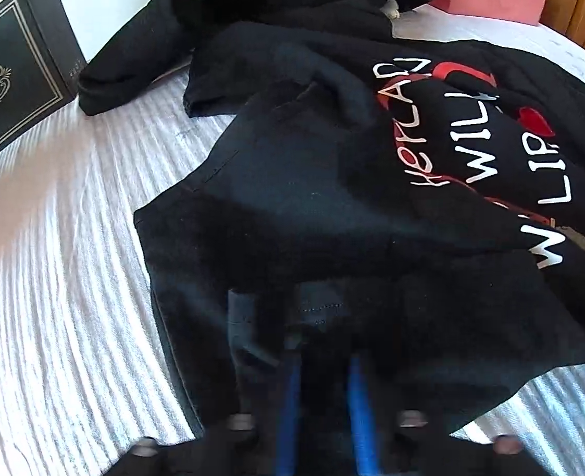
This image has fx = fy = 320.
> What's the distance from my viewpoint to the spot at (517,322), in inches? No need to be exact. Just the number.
4
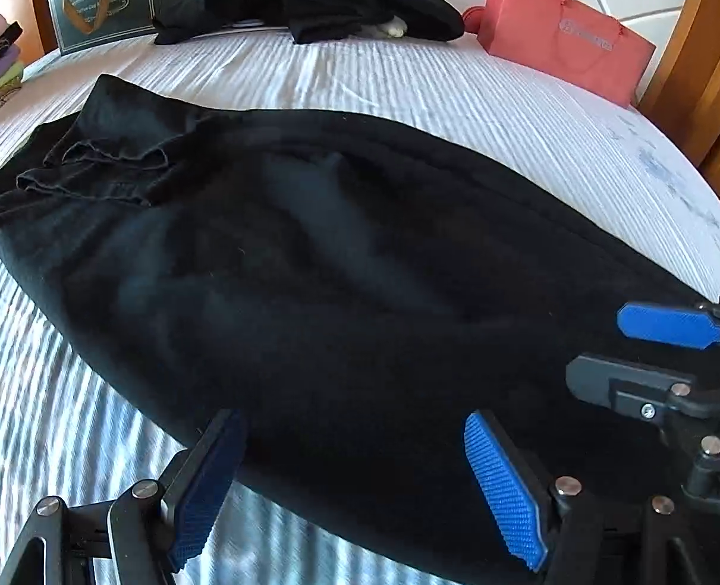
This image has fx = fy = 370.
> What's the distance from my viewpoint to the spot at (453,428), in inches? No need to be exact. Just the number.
5
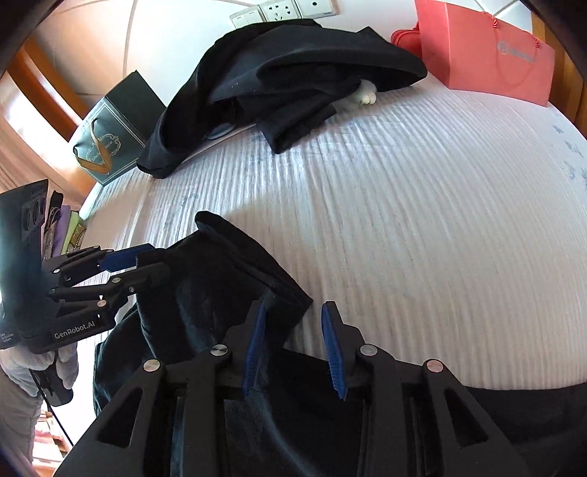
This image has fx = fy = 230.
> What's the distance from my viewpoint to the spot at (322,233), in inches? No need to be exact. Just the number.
7
